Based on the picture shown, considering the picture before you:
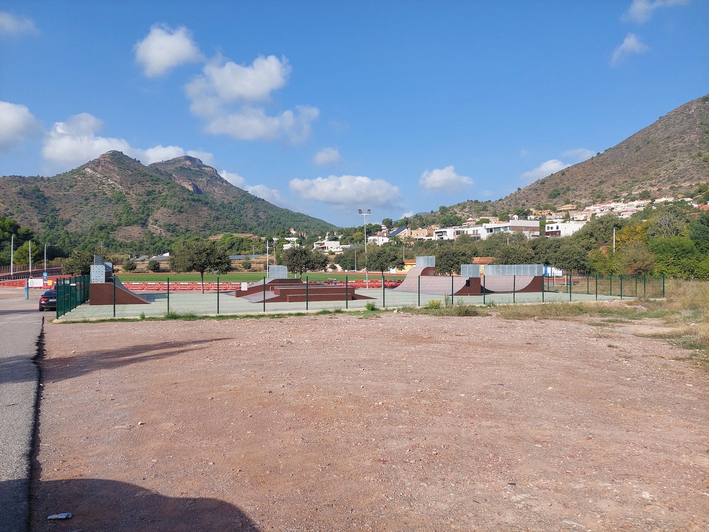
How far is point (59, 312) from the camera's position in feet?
69.7

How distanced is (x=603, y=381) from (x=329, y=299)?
2157 cm

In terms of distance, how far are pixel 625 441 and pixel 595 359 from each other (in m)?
5.87

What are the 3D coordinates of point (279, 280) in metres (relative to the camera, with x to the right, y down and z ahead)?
(-5.44, 1.04, 34.72)

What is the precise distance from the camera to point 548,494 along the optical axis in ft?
14.9

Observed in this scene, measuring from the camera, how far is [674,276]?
1578 inches

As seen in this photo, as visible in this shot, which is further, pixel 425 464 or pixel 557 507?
pixel 425 464

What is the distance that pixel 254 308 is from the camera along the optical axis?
985 inches

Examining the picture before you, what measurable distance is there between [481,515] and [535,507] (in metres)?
0.53

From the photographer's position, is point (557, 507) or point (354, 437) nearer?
point (557, 507)

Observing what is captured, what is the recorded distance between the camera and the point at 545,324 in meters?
18.4

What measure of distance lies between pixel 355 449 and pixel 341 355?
6.08 m

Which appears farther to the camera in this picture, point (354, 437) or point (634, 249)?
point (634, 249)

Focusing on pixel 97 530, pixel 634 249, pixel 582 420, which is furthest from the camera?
pixel 634 249

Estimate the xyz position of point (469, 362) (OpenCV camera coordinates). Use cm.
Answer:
(262, 220, 1091)

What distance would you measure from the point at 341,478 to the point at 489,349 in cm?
872

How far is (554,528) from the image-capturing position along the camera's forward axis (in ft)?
12.9

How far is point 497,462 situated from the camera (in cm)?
525

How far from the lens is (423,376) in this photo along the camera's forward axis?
9445 millimetres

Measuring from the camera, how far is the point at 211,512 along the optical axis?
13.6 ft

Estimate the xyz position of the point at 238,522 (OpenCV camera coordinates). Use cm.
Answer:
(-98, 215, 401)

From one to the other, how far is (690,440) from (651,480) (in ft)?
5.36

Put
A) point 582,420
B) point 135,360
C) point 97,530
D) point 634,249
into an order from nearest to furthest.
1. point 97,530
2. point 582,420
3. point 135,360
4. point 634,249
